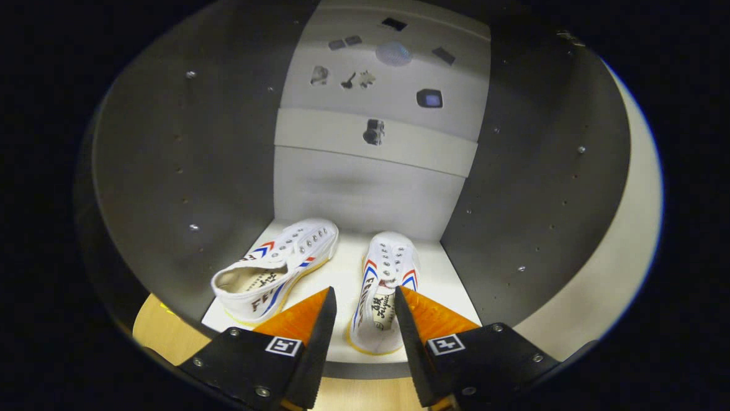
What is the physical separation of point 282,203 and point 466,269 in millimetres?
340

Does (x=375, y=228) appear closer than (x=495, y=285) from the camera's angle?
No

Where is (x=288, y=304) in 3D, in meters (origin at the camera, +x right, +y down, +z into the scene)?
(-0.088, 0.130, 0.197)

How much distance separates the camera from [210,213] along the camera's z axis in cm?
16.9

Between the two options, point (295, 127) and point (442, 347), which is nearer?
point (442, 347)

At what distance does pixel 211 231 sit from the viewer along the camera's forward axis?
17.4 cm

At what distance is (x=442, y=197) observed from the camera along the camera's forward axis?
34.2cm

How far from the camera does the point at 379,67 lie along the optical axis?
0.244 metres

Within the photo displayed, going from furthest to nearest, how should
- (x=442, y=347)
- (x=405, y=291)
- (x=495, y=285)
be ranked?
(x=495, y=285)
(x=405, y=291)
(x=442, y=347)

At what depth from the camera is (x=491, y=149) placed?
10.07 inches

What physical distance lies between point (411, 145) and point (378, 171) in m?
0.072

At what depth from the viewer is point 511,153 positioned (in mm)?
210

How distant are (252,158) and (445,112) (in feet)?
0.981

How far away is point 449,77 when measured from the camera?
0.246 m

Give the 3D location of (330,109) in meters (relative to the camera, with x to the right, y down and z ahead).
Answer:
(-0.053, -0.168, 0.276)

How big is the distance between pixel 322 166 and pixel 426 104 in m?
0.201

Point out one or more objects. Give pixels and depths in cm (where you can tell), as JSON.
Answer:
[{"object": "pale curved band", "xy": [628, 223]}, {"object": "pale back panel", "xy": [368, 186], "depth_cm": 33.4}]

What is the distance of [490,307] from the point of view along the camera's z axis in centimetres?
19.4
